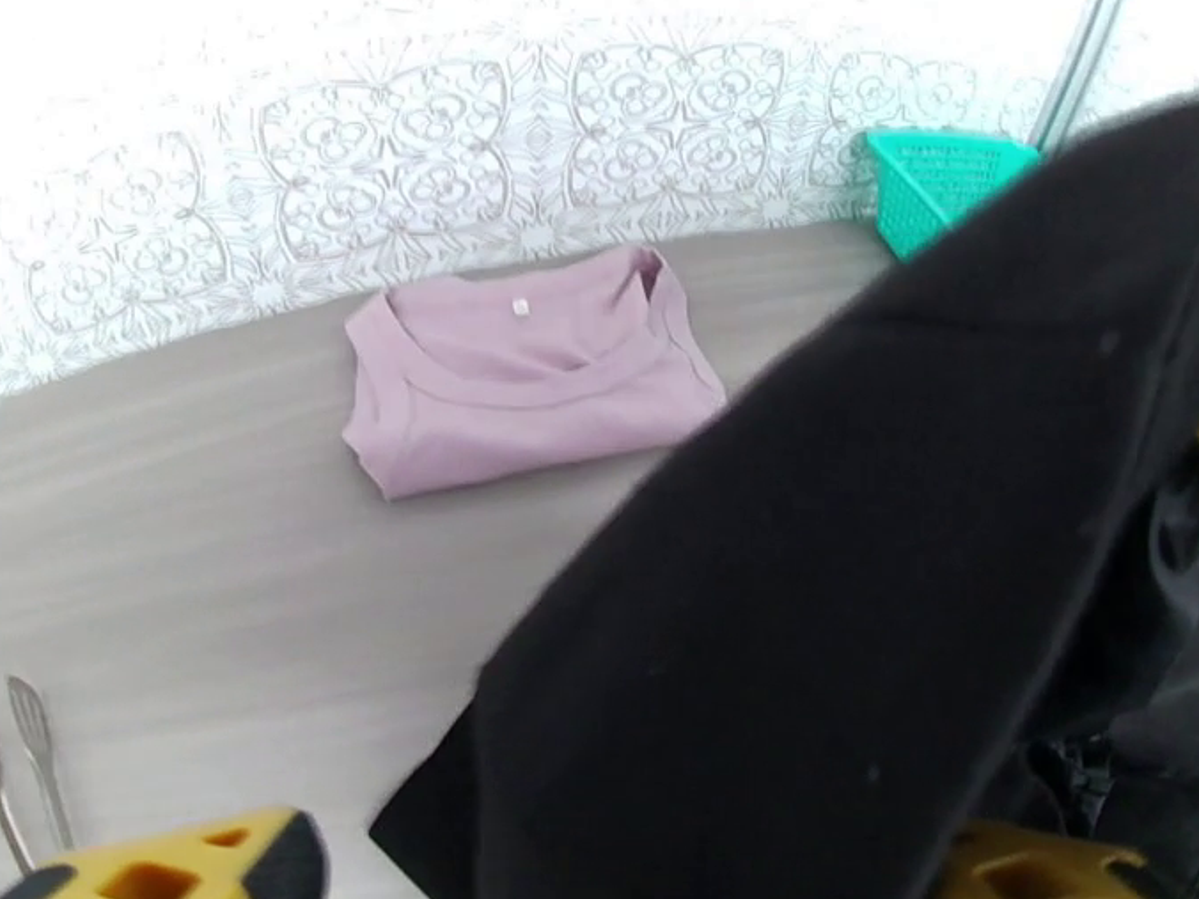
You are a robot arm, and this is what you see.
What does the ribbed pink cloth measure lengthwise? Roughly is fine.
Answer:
The longest side of the ribbed pink cloth is approximately 264 mm.
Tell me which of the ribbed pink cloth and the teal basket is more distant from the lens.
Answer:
Seen from the camera, of the ribbed pink cloth and the teal basket the further one is the teal basket.
